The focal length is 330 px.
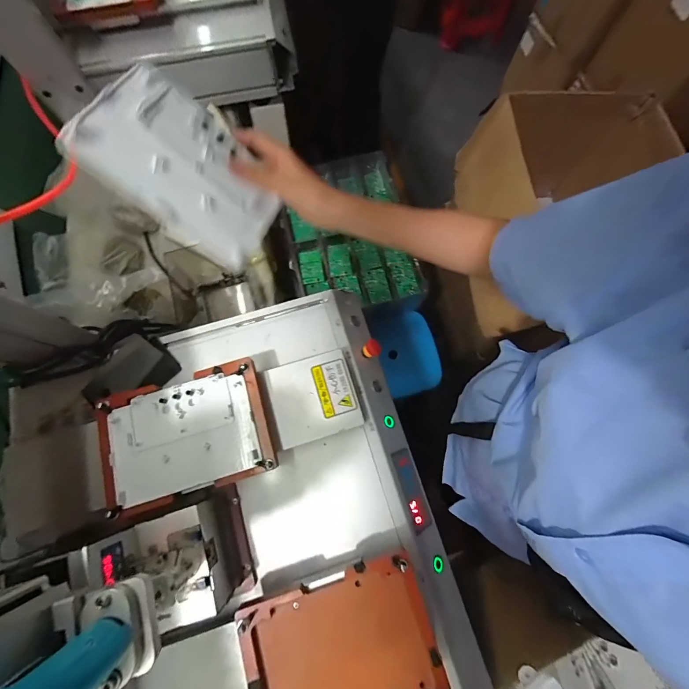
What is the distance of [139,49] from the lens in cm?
66.4

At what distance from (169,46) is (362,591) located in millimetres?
1020

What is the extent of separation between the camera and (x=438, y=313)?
1.14 m

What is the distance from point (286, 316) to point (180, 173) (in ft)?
0.83

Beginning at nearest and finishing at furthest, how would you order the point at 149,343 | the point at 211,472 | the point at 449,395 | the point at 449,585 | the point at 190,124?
1. the point at 190,124
2. the point at 211,472
3. the point at 449,585
4. the point at 149,343
5. the point at 449,395

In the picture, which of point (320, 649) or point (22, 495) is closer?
point (320, 649)

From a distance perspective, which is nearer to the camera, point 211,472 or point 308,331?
point 211,472

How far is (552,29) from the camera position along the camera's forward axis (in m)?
1.24

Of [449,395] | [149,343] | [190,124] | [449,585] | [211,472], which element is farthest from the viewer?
[449,395]

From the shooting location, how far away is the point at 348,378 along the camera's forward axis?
498 mm

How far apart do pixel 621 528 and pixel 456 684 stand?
39.1 centimetres

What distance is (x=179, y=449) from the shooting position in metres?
0.44

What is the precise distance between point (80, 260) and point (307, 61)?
3.896 ft

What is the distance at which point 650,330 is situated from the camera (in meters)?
0.20

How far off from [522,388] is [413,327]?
606 mm

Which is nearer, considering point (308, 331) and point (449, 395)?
point (308, 331)

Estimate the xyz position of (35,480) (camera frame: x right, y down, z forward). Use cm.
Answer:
(-42.3, 18.6, 44.9)

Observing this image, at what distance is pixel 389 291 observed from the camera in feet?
2.97

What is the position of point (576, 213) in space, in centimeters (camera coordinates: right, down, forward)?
(19.7, -11.1, 27.9)

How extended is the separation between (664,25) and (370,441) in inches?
64.19

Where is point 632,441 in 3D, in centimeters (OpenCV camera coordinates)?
(18.3, 6.1, 20.7)

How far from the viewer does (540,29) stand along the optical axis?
4.070ft

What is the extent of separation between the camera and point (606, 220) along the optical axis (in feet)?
0.79
